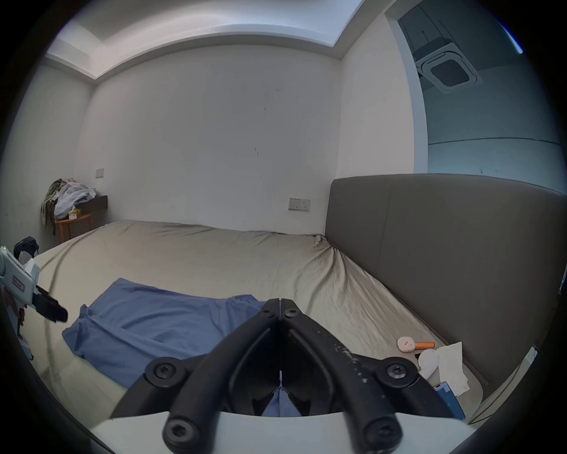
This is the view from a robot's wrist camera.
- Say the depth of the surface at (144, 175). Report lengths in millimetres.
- Depth: 1130 millimetres.
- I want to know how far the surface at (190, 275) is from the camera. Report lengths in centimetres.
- That's 59 centimetres.
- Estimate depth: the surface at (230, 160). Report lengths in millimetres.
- Around 1229 millimetres.
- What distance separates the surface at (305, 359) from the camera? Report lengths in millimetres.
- I'd say 61 millimetres.
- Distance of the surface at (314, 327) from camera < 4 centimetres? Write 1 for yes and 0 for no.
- 0
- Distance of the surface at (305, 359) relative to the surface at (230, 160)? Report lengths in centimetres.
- My estimate is 138 centimetres.
